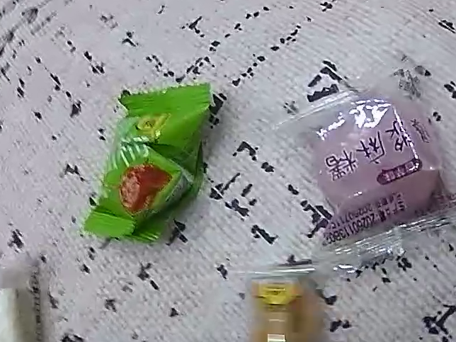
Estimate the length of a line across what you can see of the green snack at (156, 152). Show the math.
Actual size ~ 5.6 cm
Endpoints: (132, 238), (176, 87)
Size in pixels = sqrt((176 - 132)**2 + (238 - 87)**2) = 157 px
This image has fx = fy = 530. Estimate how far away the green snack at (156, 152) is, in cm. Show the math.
Depth = focal length * actual size / size in pixels = 530 * 5.6 / 157 = 18.9 cm
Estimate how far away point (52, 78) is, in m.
0.23
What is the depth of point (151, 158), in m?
0.17
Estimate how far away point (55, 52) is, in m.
0.24
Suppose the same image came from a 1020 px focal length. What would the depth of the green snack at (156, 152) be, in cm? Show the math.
Depth = focal length * actual size / size in pixels = 1020 * 5.6 / 157 = 36.4 cm
